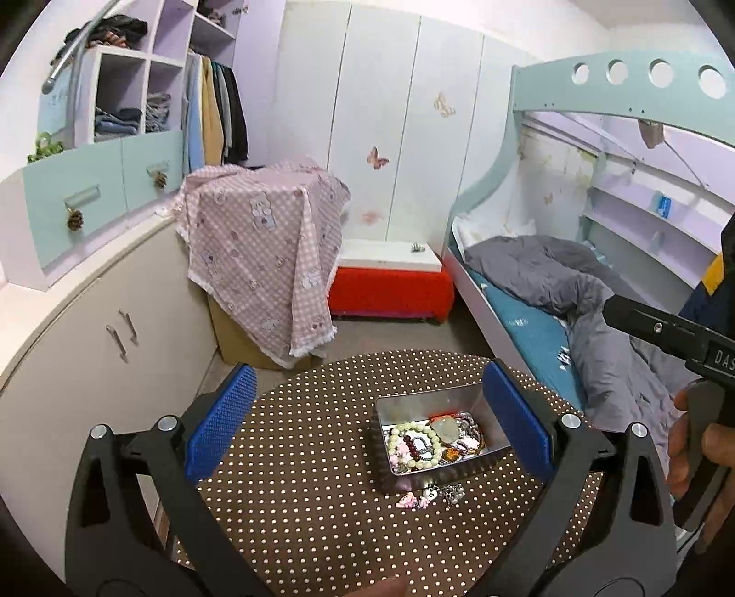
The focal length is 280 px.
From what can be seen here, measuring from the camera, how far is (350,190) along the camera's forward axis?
1589 millimetres

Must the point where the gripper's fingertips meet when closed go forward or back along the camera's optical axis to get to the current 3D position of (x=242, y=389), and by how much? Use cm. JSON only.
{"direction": "back", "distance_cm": 3.1}

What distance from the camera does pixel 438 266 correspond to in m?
1.513

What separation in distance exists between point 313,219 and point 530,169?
1.496 m

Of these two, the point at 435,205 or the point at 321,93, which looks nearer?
the point at 321,93

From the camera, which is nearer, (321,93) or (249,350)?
(249,350)

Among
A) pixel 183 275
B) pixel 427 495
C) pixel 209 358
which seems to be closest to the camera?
pixel 427 495

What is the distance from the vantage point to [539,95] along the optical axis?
1046 mm

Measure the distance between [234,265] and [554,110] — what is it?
1.595m

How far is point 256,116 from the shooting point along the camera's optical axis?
124.0 cm

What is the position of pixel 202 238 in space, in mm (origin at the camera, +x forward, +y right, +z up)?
(894, -603, 163)

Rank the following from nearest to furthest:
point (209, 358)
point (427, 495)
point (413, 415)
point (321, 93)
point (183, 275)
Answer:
point (427, 495)
point (413, 415)
point (183, 275)
point (209, 358)
point (321, 93)

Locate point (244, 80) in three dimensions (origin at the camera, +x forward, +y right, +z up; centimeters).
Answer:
(111.7, -66.8, 108.7)

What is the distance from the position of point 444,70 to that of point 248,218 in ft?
4.440

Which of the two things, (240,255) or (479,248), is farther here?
(479,248)

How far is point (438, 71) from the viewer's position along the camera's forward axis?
4.095 ft

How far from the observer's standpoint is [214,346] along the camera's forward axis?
116.3 cm

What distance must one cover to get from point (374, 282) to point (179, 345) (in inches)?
38.87

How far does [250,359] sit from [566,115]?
78.62 inches

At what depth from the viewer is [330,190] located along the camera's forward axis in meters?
1.260

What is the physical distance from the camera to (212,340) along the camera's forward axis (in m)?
1.138

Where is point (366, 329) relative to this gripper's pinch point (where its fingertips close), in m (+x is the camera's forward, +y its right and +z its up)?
(1.467, -0.016, -0.222)

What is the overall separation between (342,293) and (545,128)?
167.8 cm

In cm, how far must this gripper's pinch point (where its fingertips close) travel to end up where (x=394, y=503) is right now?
22.3

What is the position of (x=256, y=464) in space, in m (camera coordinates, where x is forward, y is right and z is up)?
(0.250, -0.125, -0.201)

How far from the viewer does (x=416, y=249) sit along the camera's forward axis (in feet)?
5.408

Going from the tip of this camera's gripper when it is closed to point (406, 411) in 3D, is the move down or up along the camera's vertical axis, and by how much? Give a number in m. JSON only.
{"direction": "down", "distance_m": 0.115}
